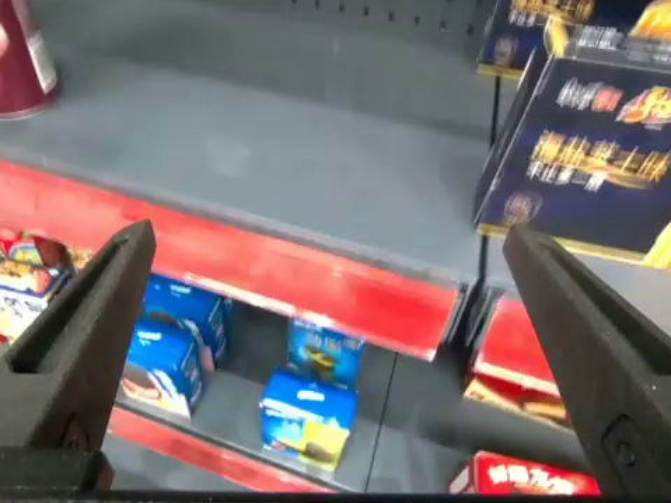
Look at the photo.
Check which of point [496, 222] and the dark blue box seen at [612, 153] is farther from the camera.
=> point [496, 222]
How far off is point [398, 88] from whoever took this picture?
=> 0.364m
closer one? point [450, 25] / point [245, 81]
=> point [245, 81]
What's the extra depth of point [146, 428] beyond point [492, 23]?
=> 0.187m
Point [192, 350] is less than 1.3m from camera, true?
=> yes
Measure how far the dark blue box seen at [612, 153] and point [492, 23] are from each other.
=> 0.211m
